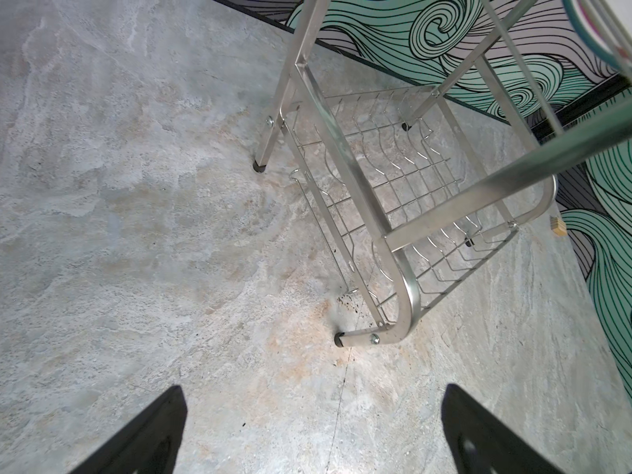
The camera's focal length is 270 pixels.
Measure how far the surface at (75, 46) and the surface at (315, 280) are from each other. 36.3 cm
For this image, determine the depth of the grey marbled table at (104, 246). 24.7 cm
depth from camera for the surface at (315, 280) 32.8 cm
